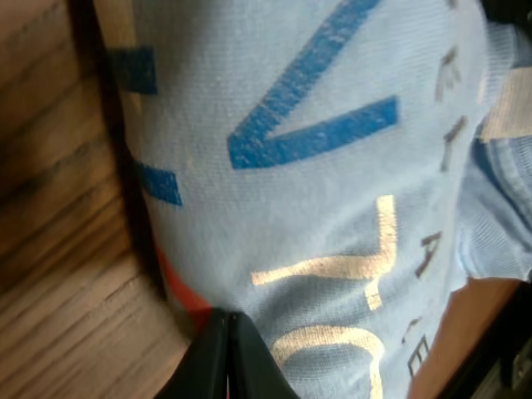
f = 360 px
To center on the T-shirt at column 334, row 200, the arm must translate right.
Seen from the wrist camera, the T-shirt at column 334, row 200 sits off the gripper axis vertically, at 1.2in up.
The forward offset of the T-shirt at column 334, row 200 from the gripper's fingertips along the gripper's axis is 0.5in.
